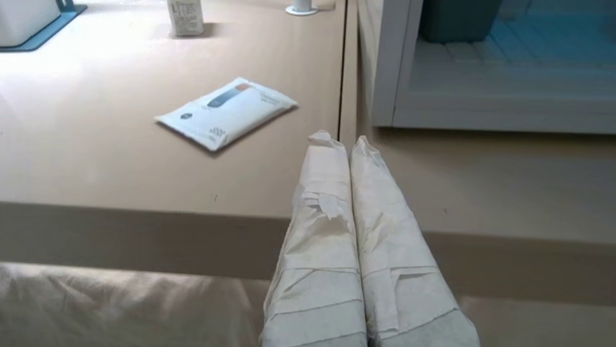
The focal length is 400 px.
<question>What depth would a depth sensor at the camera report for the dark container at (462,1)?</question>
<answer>About 42.0 centimeters.</answer>
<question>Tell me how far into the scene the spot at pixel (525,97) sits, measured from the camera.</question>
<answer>I'd say 37.6 centimeters.</answer>
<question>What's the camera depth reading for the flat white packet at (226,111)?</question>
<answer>The camera is 43.9 centimeters from the flat white packet at (226,111).</answer>
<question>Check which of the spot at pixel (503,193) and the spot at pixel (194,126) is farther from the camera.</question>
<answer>The spot at pixel (194,126) is the more distant one.</answer>
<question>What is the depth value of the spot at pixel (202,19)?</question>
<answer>Depth: 62.7 centimeters.</answer>
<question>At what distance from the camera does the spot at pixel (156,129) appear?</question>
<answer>About 42.6 centimeters.</answer>
